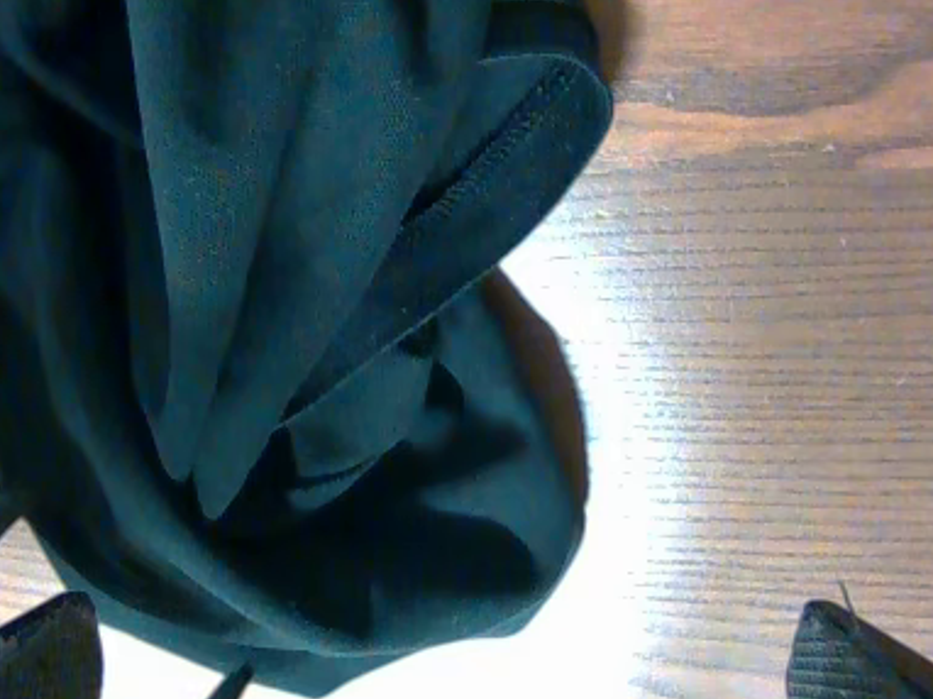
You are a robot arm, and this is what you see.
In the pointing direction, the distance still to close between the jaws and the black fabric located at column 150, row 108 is 8.2 centimetres.
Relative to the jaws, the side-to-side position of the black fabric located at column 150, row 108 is 5.5 centimetres left.
